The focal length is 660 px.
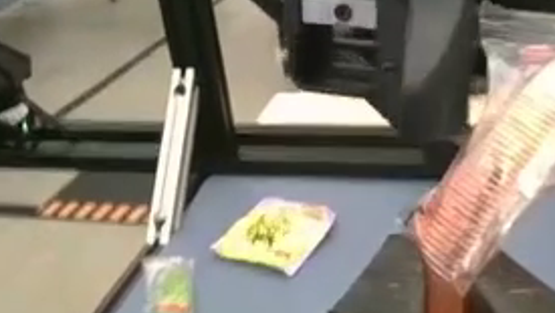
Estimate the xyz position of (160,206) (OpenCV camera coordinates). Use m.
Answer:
(-0.090, 0.040, 0.542)

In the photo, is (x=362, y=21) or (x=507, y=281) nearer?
(x=507, y=281)

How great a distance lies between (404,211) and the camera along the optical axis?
1.729 ft

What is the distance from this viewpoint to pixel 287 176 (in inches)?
23.74

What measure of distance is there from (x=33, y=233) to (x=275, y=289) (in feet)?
5.634

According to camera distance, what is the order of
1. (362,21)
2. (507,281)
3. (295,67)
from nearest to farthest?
(507,281) → (362,21) → (295,67)

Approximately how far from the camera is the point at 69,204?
2.146 meters

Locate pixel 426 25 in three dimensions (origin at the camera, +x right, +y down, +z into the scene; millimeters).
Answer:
(34, -30, 144)

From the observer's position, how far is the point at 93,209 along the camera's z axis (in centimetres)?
211.4

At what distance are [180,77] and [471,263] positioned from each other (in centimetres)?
50.8

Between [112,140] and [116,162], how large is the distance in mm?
45

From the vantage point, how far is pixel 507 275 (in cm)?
8.3

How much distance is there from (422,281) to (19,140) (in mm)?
675

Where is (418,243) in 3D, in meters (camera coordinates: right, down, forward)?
(0.021, 0.013, 0.095)

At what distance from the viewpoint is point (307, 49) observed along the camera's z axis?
222 millimetres

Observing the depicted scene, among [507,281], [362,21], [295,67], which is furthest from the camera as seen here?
[295,67]

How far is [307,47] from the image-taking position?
0.729 ft

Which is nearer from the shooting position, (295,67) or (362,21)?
(362,21)

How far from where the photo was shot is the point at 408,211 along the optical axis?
52.6cm

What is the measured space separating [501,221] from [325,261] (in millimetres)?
402

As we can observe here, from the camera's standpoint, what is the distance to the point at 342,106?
694 mm
